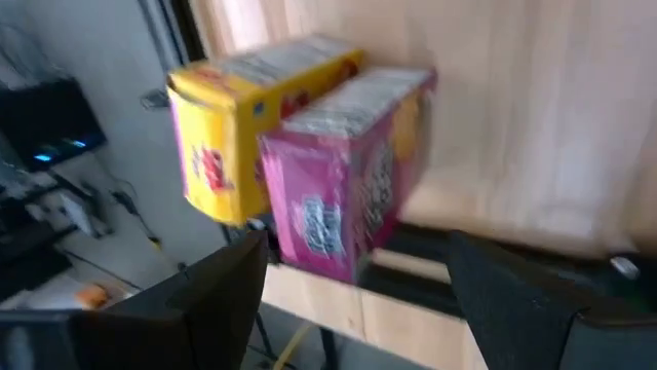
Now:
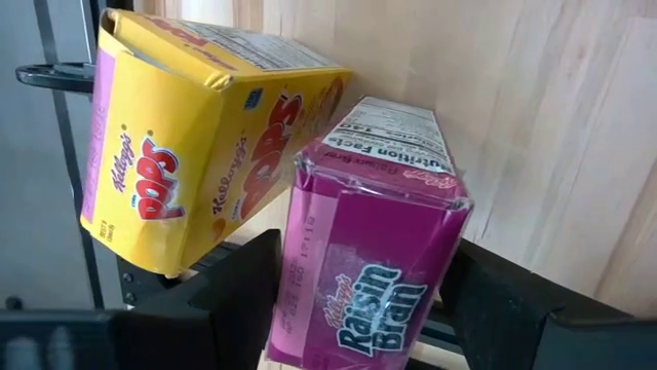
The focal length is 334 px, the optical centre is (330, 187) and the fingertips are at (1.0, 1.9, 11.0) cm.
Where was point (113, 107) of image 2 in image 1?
[182, 131]
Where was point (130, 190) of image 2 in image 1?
[203, 176]
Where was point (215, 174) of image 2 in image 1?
[248, 158]
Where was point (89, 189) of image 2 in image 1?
[184, 179]
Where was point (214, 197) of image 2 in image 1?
[253, 172]
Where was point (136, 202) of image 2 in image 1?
[207, 183]
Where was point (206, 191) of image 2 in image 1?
[245, 169]
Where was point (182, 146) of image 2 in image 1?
[220, 147]
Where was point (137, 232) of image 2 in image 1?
[213, 200]
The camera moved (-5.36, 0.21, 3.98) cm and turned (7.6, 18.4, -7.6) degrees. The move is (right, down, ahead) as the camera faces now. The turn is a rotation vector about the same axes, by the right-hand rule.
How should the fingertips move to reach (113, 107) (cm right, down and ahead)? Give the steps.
Match in image 1: (182, 131)
Lens distortion: small
Without the rotation = (182, 131) rotated by (-7.6, -18.4, 7.6) degrees = (40, 138)
Shift in x = 40 - 113 = -73 px
Pixels from centre = 40 - 330 = -290 px
Depth = (focal length × move right - pixels from centre × move ahead) / shift = (334 × (-5.36) - (-290) × 3.98) / (-73) = (-1790.24 - (-1154.2)) / (-73) = -636.04 / (-73) = 8.7 cm
Right of the camera = (x - centre x) × depth / focal length = (113 - 330) × 8.7 / 334 = -5.7 cm
Down from the camera = (y - centre y) × depth / focal length = (107 - 187) × 8.7 / 334 = -2.1 cm
From the fingertips = (right, down, depth) - fingertips = (-5.7, -2.1, 8.7) - (1.0, 1.9, 11.0) = (-6.7, -4.0, -2.3) cm
Is that point where the fingertips would close? no
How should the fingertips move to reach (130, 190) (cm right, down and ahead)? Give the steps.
Match in image 1: (203, 176)
Lens distortion: small
Without the rotation = (203, 176) rotated by (-7.6, -18.4, 7.6) degrees = (58, 195)
Shift in x = 58 - 130 = -72 px
Pixels from centre = 58 - 330 = -272 px
Depth = (focal length × move right - pixels from centre × move ahead) / shift = (334 × (-5.36) - (-272) × 3.98) / (-72) = (-1790.24 - (-1082.56)) / (-72) = -707.68 / (-72) = 9.8 cm
Right of the camera = (x - centre x) × depth / focal length = (130 - 330) × 9.8 / 334 = -5.9 cm
Down from the camera = (y - centre y) × depth / focal length = (190 - 187) × 9.8 / 334 = 0.1 cm
From the fingertips = (right, down, depth) - fingertips = (-5.9, 0.1, 9.8) - (1.0, 1.9, 11.0) = (-6.9, -1.8, -1.2) cm
Is that point where the fingertips would close? no
